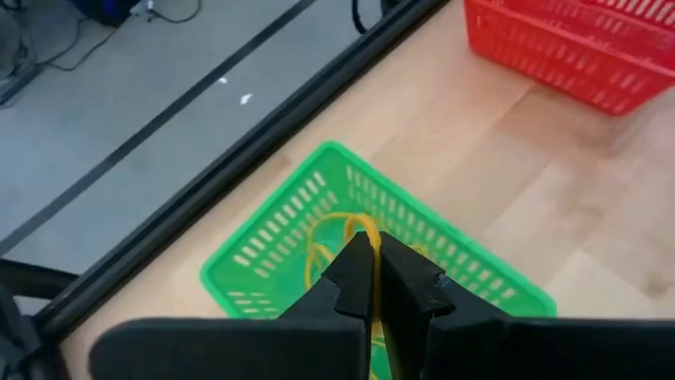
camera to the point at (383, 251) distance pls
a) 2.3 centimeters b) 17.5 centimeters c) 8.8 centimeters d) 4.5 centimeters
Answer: c
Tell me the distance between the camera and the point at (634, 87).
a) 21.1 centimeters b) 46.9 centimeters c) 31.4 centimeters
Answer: a
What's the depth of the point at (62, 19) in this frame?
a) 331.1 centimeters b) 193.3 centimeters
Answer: b
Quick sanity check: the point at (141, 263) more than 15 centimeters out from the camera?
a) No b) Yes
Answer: b
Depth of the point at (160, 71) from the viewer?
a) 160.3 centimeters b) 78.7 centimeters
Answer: a
